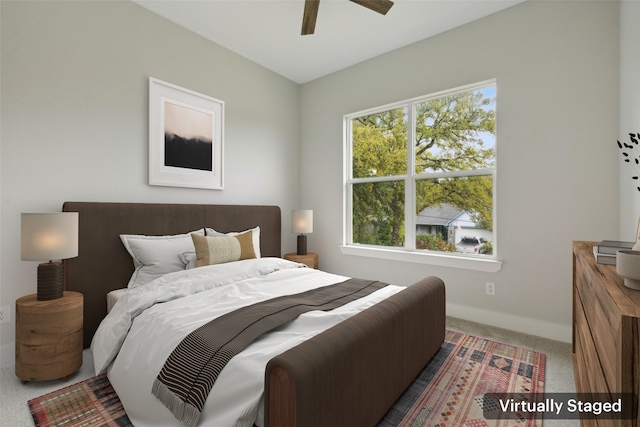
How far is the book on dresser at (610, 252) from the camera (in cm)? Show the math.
Edges: (593, 247), (631, 249)
Physical size ≈ 16.6 cm
Size in the image = √((631 − 593)² + (249 − 247)²) = 38 px
Focal length ≈ 300 px
Depth = focal length × physical size ÷ size in the image = 300 × 16.6 ÷ 38 = 131.1 cm
